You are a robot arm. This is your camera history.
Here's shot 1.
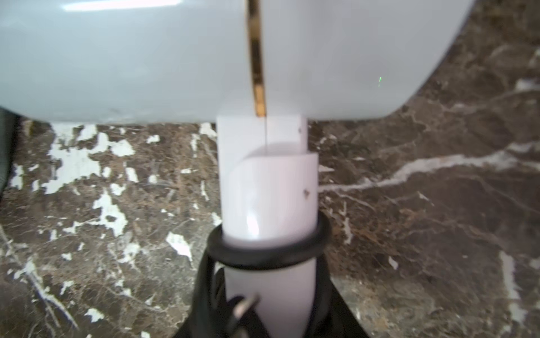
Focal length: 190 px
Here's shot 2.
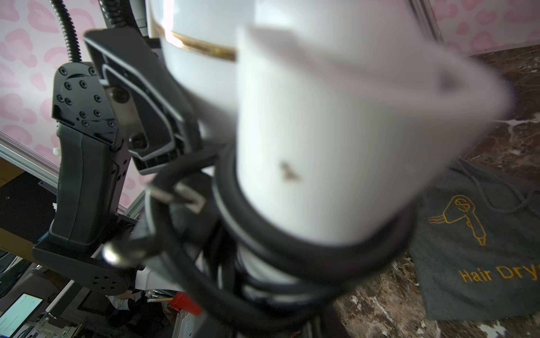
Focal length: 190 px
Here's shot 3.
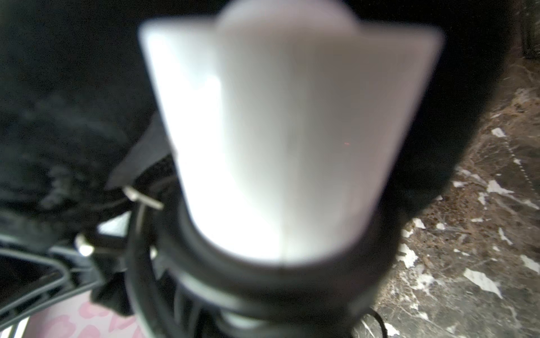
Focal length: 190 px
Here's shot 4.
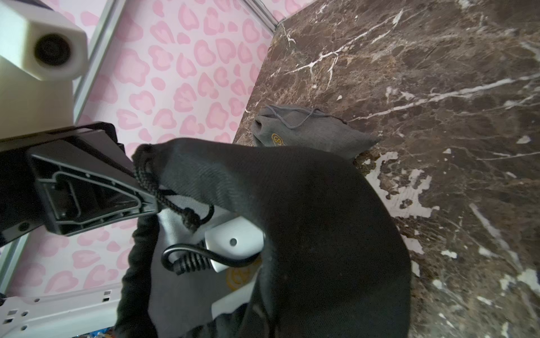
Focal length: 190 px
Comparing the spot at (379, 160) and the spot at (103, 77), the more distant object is the spot at (103, 77).
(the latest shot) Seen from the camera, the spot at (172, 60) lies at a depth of 0.57 meters.
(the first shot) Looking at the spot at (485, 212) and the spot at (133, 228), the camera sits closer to the spot at (485, 212).
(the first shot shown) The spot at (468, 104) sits 0.11 meters from the camera.
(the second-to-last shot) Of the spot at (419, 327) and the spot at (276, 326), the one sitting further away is the spot at (419, 327).
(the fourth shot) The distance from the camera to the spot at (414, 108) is 0.26 meters.
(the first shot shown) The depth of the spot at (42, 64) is 0.05 meters.
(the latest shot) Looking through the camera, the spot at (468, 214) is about 0.19 meters away.
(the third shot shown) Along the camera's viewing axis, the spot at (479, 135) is 0.22 meters out.
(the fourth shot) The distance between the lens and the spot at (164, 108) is 0.59 meters.
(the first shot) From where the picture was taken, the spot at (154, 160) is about 0.15 meters away.
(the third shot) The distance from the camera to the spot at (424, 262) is 0.23 meters.
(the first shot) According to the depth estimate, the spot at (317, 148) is 0.13 meters from the camera.
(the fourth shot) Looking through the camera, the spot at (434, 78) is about 0.25 meters away.
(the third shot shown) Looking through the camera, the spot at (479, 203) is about 0.20 meters away.
